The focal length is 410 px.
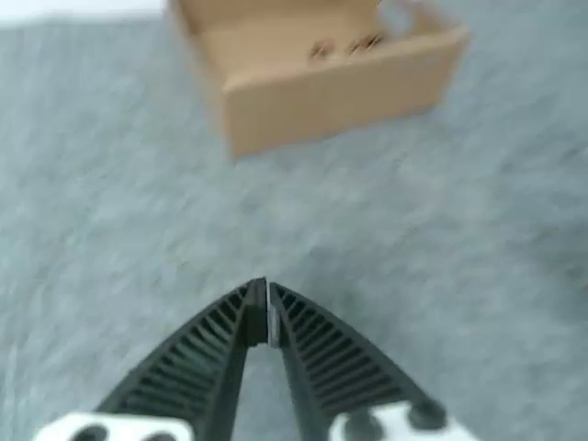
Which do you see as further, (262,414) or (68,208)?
(68,208)

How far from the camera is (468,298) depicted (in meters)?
0.253

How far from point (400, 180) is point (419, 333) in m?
0.117

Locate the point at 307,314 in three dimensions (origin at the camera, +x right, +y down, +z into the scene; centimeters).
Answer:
(0.4, 2.6, 11.4)

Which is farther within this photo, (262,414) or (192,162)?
(192,162)

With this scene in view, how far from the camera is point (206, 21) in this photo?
410mm

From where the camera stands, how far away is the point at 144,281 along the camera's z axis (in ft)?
0.812

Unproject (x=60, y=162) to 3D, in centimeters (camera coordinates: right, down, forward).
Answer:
(-16.7, -4.2, 29.9)

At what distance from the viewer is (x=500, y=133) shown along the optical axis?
1.135 ft

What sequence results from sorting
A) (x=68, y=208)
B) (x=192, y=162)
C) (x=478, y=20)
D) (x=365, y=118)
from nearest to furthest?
1. (x=68, y=208)
2. (x=192, y=162)
3. (x=365, y=118)
4. (x=478, y=20)

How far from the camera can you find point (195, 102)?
0.348 metres

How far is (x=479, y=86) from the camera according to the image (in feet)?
1.258

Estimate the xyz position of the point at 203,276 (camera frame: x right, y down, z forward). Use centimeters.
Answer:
(-5.4, 3.3, 25.2)

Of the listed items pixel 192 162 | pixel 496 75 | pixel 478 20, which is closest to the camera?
pixel 192 162

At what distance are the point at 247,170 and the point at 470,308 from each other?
0.176 m

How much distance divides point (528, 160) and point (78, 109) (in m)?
0.360

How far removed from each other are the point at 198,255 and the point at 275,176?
0.274 ft

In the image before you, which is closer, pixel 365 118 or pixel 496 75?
pixel 365 118

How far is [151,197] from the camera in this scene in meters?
0.285

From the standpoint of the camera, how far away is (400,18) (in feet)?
1.227

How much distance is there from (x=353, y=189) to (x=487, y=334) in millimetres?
127

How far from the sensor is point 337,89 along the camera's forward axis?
295 millimetres

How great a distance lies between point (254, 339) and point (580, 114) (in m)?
0.386
